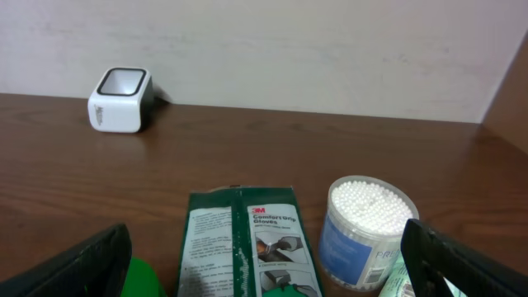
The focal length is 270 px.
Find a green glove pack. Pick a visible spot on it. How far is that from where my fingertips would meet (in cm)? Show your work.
Where the fingertips would meet: at (261, 245), depth ≈ 9.5 cm
Green glove pack: at (246, 259), depth ≈ 25.9 cm
Ahead = object depth - fingertip depth = 25.9 - 9.5 = 16.4 cm
Right of the fingertips ≈ -1.5 cm
Down from the fingertips ≈ 7.4 cm
Distance = √(ahead² + right² + down²) = √(16.4² + (-1.5)² + 7.4²) = 18.1 cm
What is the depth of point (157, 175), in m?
0.386
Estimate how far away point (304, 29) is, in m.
0.539
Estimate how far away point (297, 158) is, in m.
0.455
